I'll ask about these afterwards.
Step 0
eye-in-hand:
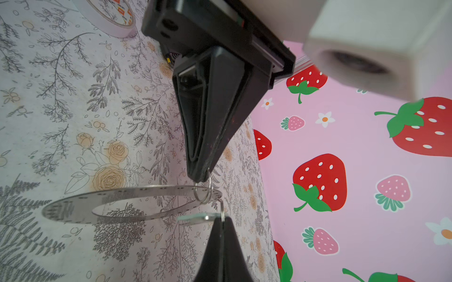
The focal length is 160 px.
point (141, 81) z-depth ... 30.5 cm.
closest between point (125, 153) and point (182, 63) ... Point (182, 63).
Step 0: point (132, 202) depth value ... 22.2 cm.
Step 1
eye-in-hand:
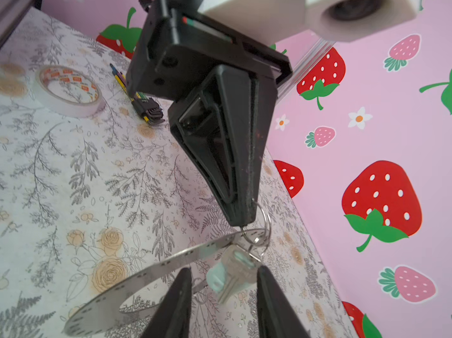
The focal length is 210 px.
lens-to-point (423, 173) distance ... 49.9 cm.
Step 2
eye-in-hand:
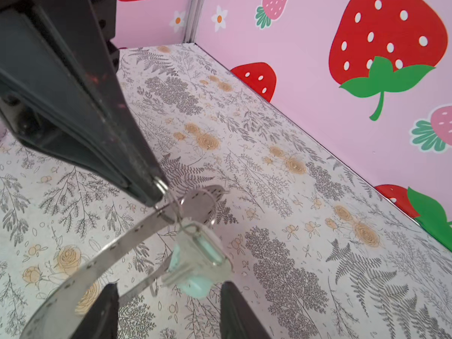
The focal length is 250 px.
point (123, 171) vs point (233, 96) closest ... Point (123, 171).
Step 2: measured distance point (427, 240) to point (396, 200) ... 8.5 cm.
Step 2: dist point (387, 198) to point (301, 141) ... 18.8 cm.
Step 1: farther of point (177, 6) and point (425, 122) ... Point (425, 122).
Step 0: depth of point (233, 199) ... 42.7 cm.
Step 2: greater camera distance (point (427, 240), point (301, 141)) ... Point (301, 141).
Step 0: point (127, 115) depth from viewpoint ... 25.8 cm.
